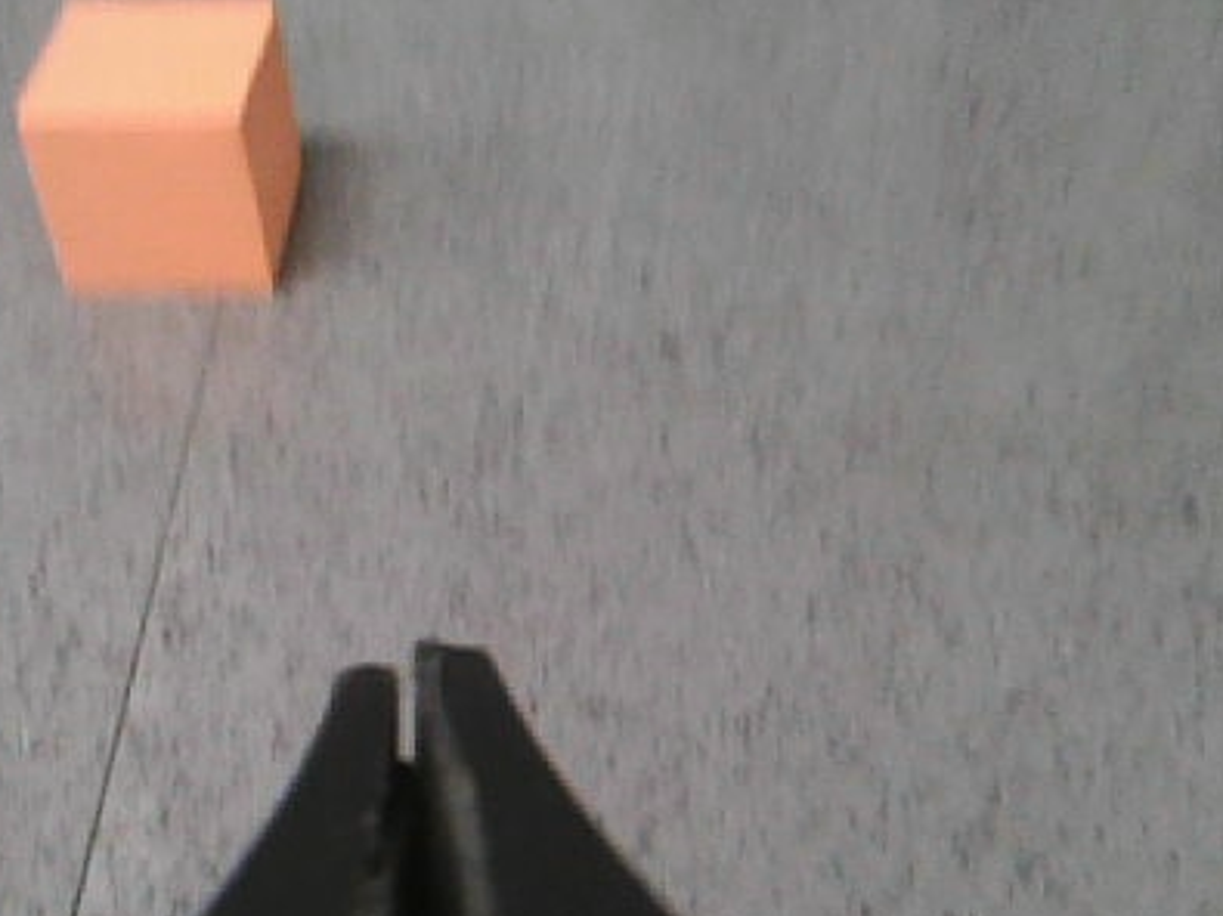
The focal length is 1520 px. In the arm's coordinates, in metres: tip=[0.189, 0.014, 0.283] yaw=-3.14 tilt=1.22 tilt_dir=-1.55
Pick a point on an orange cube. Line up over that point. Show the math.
Orange cube: pixel (162, 143)
Where the gripper would land: below the picture
Gap right in the picture ≈ -0.070 m
Gap up in the picture ≈ 0.270 m
Picture right, in the arm's axes = (cos(yaw), sin(yaw)) = (cos(-3.14), sin(-3.14)) = (-1.000, -0.002)
Picture up, in the arm's axes = (-sin(yaw), cos(yaw)) = (0.002, -1.000)
Move = gap right · picture right + gap up · picture up = -0.070 · (-1.000, -0.002) + 0.270 · (0.002, -1.000) = (0.071, -0.270) m
Goal = tip + move = (0.189, 0.014) + (0.071, -0.270) = (0.260, -0.256) m
Distance to move = √(0.071² + (-0.270)²) = 0.279 m
Lined up to begin with (within 0.02 m)? 0.279 ≥ 0.02, so no
